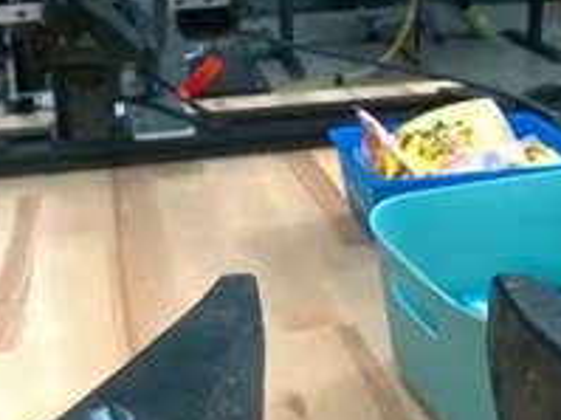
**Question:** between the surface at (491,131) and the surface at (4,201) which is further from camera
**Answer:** the surface at (4,201)

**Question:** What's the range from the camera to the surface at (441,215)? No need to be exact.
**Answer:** 18 inches

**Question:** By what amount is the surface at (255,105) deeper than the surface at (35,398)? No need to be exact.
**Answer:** 16 inches

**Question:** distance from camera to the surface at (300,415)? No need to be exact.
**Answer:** 17 inches

